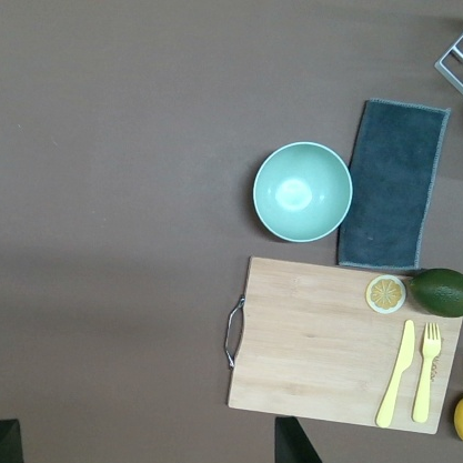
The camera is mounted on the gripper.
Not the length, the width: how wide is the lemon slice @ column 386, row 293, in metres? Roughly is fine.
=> 0.06 metres
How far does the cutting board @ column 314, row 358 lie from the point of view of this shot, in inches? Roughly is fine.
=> 25 inches
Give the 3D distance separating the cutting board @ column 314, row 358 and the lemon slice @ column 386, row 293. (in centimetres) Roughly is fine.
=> 14 centimetres
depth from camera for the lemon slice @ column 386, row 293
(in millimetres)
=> 629 millimetres
